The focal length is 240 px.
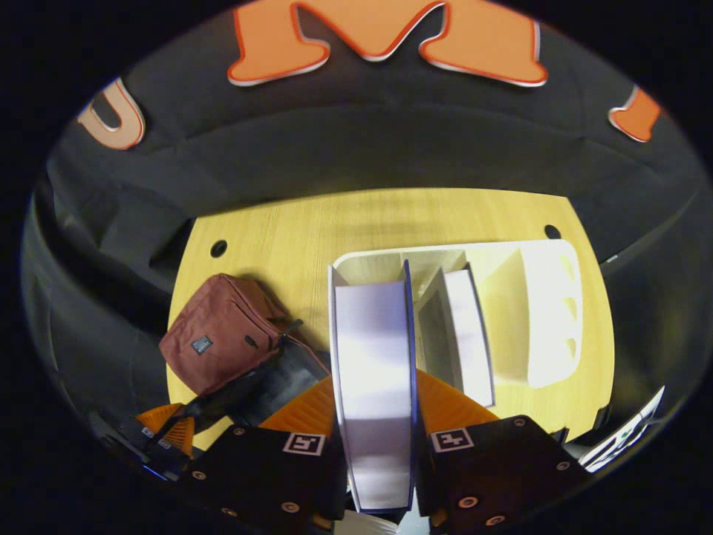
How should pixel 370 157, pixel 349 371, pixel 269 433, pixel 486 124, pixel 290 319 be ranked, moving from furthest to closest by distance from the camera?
pixel 290 319
pixel 370 157
pixel 486 124
pixel 349 371
pixel 269 433

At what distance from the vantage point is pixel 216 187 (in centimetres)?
44.0

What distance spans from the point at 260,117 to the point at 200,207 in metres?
0.41

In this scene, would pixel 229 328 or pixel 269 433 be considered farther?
pixel 229 328

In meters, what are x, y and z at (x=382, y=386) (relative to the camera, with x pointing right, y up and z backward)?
(0.012, -0.065, -0.101)

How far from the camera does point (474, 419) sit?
0.243 ft

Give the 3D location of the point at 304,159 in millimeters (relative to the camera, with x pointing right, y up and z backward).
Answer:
(-92, 213, -373)

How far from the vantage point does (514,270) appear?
0.28 metres

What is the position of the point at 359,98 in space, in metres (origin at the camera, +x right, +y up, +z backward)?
(0.000, 0.241, -0.229)

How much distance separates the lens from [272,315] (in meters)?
0.40

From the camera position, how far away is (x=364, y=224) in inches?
20.21

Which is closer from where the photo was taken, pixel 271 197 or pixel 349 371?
pixel 349 371

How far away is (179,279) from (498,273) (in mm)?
753

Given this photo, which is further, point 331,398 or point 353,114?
point 353,114

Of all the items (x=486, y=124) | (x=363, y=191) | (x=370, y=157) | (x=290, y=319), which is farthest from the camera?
(x=363, y=191)

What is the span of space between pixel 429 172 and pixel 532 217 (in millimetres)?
304

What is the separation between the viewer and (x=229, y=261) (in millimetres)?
532

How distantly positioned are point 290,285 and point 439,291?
332 millimetres

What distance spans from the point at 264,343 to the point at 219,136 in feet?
1.27

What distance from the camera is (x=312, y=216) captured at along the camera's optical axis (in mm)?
542

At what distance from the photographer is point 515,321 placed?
281 millimetres

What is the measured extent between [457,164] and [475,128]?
109 mm

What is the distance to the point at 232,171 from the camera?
0.39 metres
